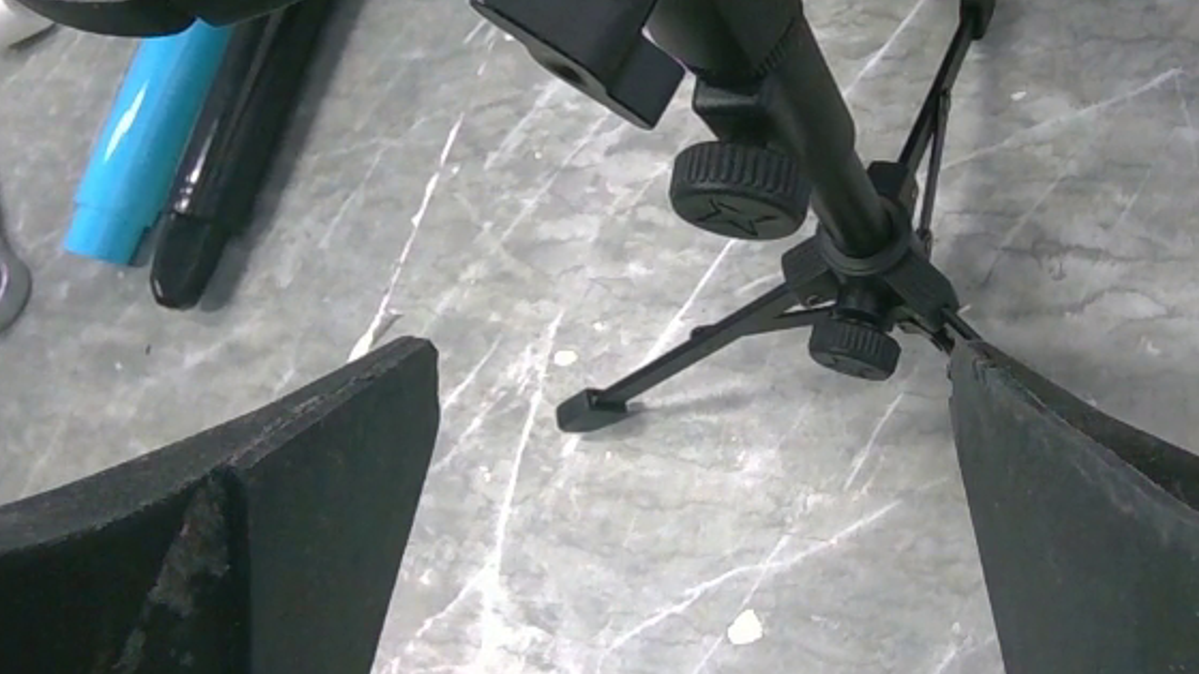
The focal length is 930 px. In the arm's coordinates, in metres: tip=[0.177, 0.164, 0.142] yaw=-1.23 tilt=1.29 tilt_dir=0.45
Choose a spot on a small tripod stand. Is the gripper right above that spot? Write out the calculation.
Small tripod stand: pixel (848, 298)
Going straight down, the gripper lands at: (871, 480)
Offset right in the picture ~ 0.010 m, after correcting for the viewing angle (in raw pixels, the point is left of the landing spot)
Offset up in the picture ~ 0.034 m
Picture right, in the arm's axes = (cos(yaw), sin(yaw)) = (cos(-1.23), sin(-1.23)) = (0.334, -0.942)
Picture up, in the arm's axes = (-sin(yaw), cos(yaw)) = (0.942, 0.334)
Move = offset right * picture right + offset up * picture up = 0.010 * (0.334, -0.942) + 0.034 * (0.942, 0.334) = (0.035, 0.002) m
Goal = tip + move = (0.177, 0.164) + (0.035, 0.002) = (0.212, 0.166) m
Distance to move = sqrt(0.035**2 + 0.002**2) = 0.035 m
Lined up (within 0.02 m)? 0.035 >= 0.02, so no
